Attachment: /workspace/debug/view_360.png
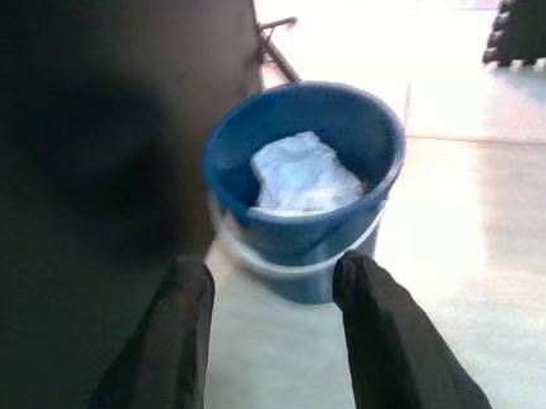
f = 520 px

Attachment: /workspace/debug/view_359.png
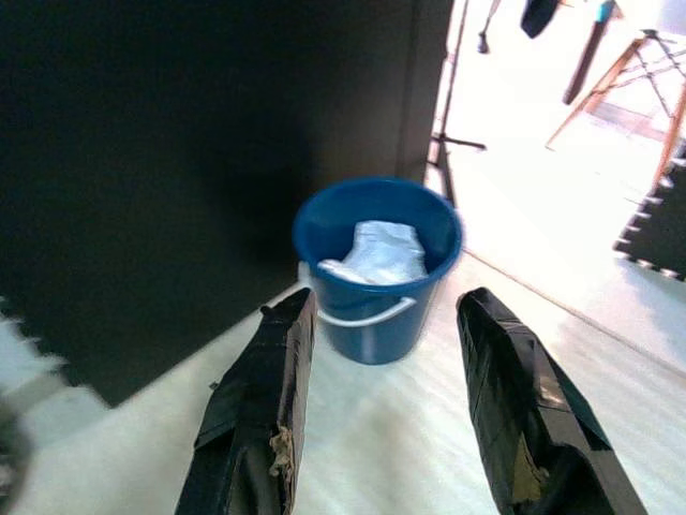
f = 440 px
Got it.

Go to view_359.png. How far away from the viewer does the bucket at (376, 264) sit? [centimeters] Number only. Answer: 86.7
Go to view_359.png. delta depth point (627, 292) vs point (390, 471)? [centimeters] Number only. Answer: 27.7
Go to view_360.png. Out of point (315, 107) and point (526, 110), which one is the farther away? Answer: point (526, 110)
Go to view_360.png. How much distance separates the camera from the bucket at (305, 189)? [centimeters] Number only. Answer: 85.8
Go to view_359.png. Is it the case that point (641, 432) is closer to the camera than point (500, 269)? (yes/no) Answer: Yes
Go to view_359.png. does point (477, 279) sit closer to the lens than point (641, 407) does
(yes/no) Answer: No
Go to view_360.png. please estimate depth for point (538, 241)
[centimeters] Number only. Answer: 91.0
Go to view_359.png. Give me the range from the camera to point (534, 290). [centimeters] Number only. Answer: 100.2
